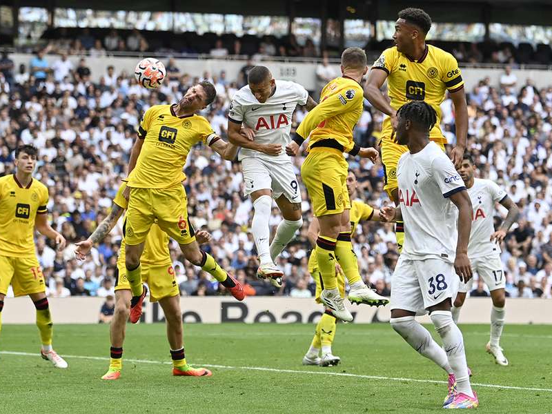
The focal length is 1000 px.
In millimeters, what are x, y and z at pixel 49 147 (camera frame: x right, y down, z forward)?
(-6377, -1679, 28028)

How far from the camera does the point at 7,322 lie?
23.9 m

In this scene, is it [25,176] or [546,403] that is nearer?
[546,403]

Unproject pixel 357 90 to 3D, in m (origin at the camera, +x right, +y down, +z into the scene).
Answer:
(0.92, -1.32, 11.36)

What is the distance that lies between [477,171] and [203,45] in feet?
38.5

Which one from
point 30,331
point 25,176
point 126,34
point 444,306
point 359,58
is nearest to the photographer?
point 444,306

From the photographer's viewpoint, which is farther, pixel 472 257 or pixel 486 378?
pixel 472 257

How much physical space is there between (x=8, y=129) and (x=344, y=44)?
15.6 m

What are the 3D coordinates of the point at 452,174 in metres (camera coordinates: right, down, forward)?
(1.51, -0.28, 8.56)

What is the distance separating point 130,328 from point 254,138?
11354 millimetres

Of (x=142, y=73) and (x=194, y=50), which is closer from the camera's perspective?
(x=142, y=73)

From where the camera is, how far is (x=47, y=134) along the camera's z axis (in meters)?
28.5

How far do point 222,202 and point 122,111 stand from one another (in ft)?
16.4

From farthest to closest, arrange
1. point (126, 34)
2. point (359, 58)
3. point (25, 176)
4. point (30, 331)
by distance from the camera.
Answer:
point (126, 34) → point (30, 331) → point (25, 176) → point (359, 58)

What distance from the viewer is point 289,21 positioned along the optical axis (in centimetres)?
3885

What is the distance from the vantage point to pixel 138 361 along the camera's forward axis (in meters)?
14.1

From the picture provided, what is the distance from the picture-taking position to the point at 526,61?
39.3 metres

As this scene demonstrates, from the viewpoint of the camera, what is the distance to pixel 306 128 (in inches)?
448

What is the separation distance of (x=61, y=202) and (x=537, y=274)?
13.0m

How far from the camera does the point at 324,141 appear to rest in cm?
1151

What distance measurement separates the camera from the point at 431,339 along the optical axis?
353 inches

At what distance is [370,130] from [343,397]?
2286 cm

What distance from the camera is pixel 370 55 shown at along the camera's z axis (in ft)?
125
